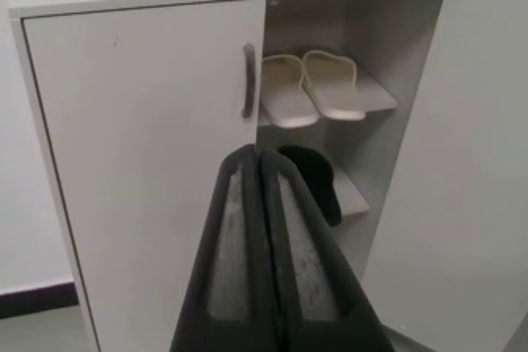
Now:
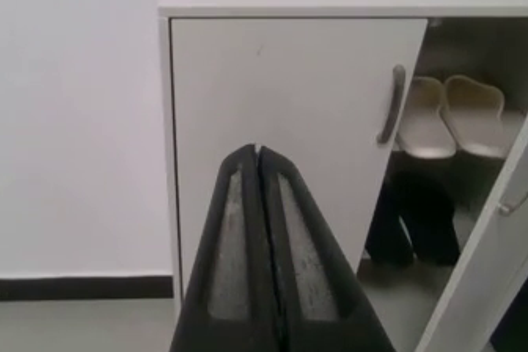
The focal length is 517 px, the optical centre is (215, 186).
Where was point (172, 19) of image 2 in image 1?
[24, 19]
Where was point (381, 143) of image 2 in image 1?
[245, 119]
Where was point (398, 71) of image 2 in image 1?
[248, 49]
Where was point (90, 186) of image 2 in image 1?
out of view
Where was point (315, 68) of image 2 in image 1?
[171, 54]
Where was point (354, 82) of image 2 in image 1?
[210, 64]
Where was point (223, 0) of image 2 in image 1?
out of view
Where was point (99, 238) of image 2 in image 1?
[0, 253]
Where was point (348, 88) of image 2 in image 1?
[205, 70]
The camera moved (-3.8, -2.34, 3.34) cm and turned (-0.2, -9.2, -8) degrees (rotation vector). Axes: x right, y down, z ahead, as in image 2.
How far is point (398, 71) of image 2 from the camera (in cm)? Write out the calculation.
Match in image 1: (248, 49)
Lens distortion: small
Without the rotation = (248, 49) rotated by (0.2, 9.2, 8) degrees = (352, 55)
Shift in x = 352 - 398 = -46 px
Pixels from centre = 352 - 215 = 137 px
Depth = (focal length * move right - pixels from centre * move ahead) / shift = (517 * (-3.8) - 137 * 3.34) / (-46) = (-1964.6 - 457.58) / (-46) = -2422.18 / (-46) = 52.7 cm
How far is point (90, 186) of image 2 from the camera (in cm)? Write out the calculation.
Match in image 1: out of view, so can't triangulate
Depth ~ 95.5 cm
